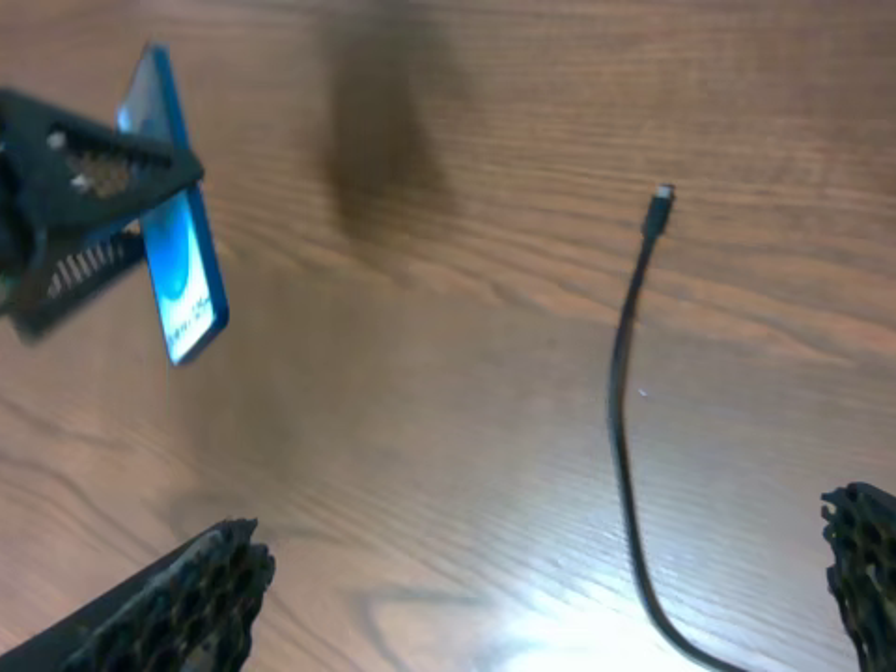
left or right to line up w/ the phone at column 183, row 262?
Left
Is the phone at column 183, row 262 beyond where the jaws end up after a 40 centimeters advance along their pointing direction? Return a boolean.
False
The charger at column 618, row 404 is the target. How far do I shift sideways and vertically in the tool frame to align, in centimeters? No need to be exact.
Right 5 centimeters; down 11 centimeters
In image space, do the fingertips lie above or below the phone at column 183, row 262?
Below
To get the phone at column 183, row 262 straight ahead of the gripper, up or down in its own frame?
Down
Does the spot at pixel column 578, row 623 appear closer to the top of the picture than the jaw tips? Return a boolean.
False
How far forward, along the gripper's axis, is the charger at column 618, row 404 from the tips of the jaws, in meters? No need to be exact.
0.23 meters
